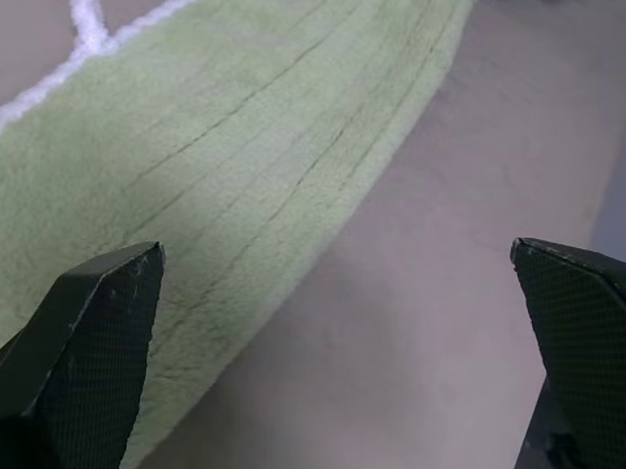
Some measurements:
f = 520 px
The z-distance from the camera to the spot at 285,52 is 8.7 inches.
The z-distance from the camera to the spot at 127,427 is 3.2 inches.
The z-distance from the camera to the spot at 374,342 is 6.9 inches.
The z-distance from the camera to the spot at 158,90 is 7.3 inches.
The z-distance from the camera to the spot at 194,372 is 5.6 inches.
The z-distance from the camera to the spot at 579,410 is 3.2 inches.
